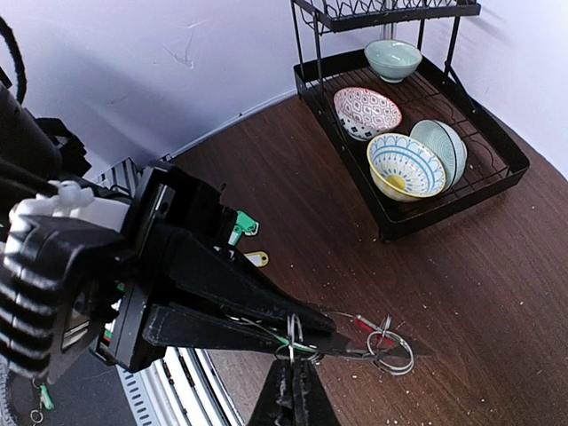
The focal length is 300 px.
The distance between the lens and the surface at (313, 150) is 53.5cm.
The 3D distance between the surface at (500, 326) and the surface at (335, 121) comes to 39.9cm.
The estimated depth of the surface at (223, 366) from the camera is 36.4cm.
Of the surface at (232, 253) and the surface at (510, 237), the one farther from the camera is the surface at (510, 237).
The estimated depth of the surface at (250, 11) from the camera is 50.0cm.
